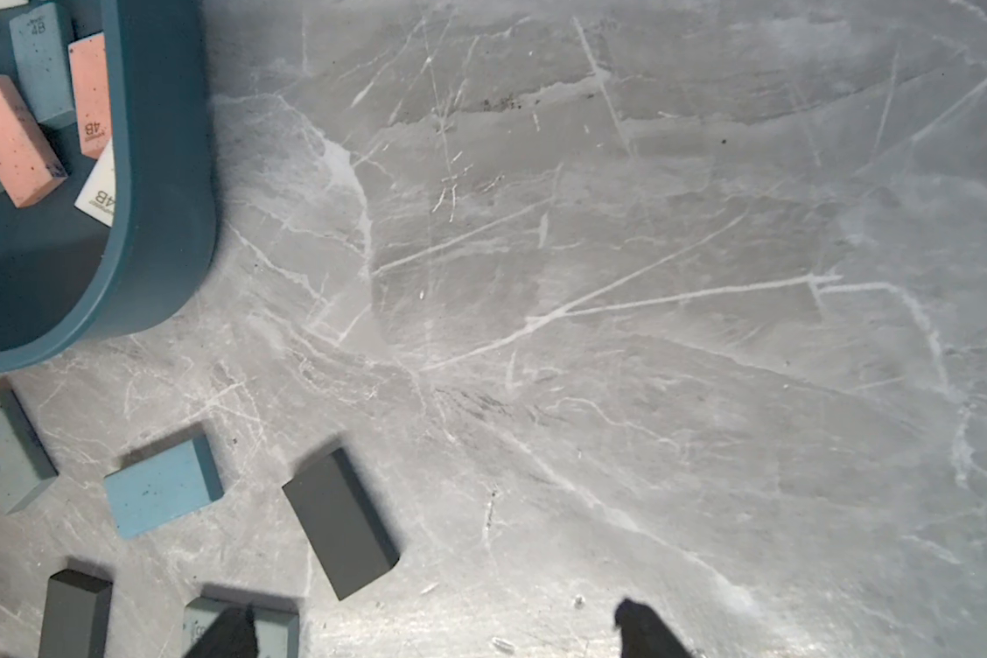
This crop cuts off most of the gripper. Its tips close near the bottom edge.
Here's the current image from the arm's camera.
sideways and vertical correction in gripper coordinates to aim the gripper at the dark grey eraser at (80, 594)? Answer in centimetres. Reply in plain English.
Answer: To center the dark grey eraser at (80, 594) on the tool axis, the gripper moves 14.6 centimetres left and 11.7 centimetres down.
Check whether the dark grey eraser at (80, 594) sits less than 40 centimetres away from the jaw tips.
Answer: yes
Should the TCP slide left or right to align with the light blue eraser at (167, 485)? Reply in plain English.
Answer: In the photo, the light blue eraser at (167, 485) is found to the left of the gripper.
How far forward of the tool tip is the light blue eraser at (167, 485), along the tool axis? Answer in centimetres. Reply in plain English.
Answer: Along where the gripper points, the separation between its tips and the light blue eraser at (167, 485) is 11.4 centimetres.
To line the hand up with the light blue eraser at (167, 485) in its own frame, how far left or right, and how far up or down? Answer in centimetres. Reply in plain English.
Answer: The in-plane displacement from the gripper axis to the light blue eraser at (167, 485) amounts to 10.7 centimetres left and 7.5 centimetres down.
